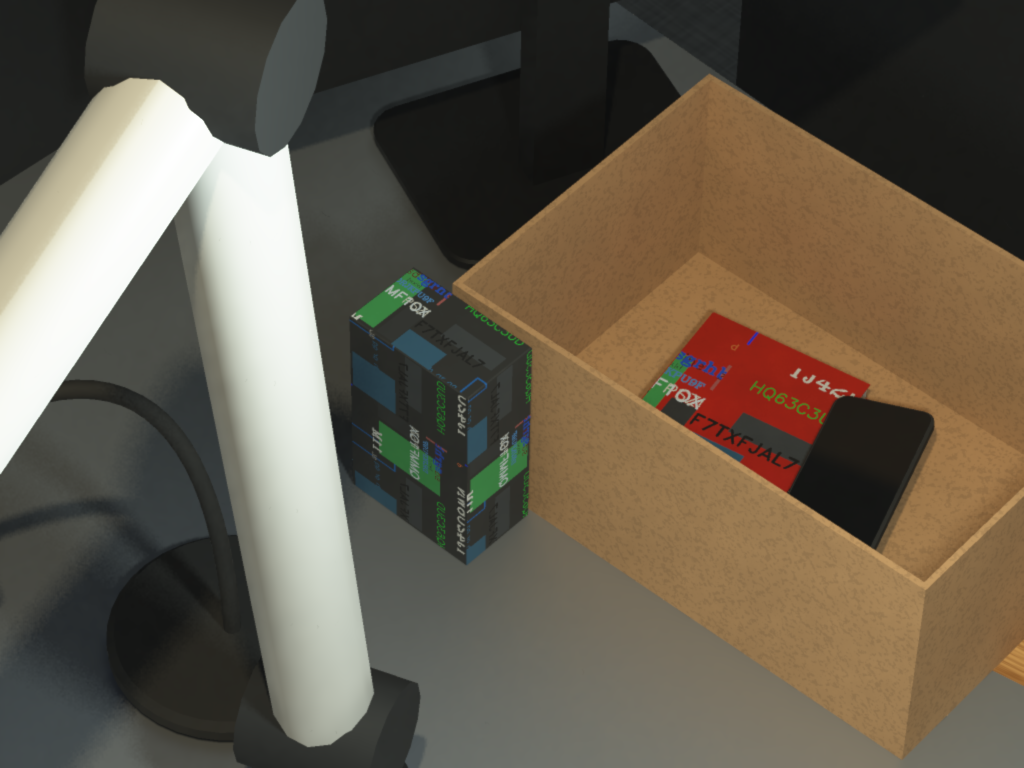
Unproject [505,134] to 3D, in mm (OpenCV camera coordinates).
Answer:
(-5, -179, 2958)

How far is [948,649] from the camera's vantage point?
2563 mm

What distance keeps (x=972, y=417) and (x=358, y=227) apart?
0.457 m

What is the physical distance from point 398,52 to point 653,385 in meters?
0.286

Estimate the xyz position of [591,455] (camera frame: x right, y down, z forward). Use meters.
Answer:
(0.051, 0.046, 2.645)

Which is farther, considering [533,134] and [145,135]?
[533,134]

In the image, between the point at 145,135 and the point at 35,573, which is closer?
the point at 145,135

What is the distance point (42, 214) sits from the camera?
6.262 feet

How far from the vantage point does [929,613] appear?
2.502 m

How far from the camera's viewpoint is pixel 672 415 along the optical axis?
9.081ft

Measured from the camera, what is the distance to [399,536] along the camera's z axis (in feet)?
8.921

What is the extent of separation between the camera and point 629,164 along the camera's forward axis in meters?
2.738

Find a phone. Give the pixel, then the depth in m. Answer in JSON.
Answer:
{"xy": [862, 464], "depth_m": 2.722}

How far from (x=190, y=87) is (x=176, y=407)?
910 mm

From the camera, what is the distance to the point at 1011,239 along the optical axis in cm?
348.3

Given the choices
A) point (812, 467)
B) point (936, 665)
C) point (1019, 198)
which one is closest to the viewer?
point (936, 665)

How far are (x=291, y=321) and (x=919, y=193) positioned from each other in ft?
5.039

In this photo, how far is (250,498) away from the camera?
2.219m
